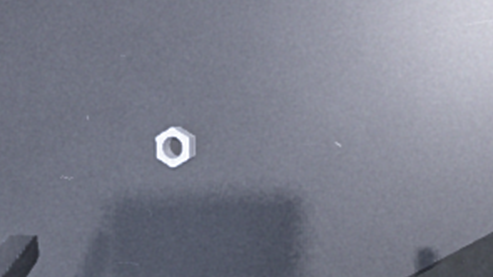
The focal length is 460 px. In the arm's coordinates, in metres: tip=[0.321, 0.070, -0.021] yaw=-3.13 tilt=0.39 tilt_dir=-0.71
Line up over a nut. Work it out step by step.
Nut: pixel (166, 146)
Where the gripper would land: (315, 193)
Error right in the picture ≈ -0.057 m
Error up in the picture ≈ 0.013 m
Picture right, in the arm's axes = (cos(yaw), sin(yaw)) = (cos(-3.13), sin(-3.13)) = (-1.000, -0.012)
Picture up, in the arm's axes = (-sin(yaw), cos(yaw)) = (0.012, -1.000)
Move = error right * picture right + error up * picture up = -0.057 * (-1.000, -0.012) + 0.013 * (0.012, -1.000) = (0.057, -0.012) m
New position = tip + move = (0.321, 0.070) + (0.057, -0.012) = (0.378, 0.058) m
Length of the move = sqrt(0.057^2 + (-0.012)^2) = 0.058 m
Lined up to begin with (within 0.02 m)? 0.058 >= 0.02, so no
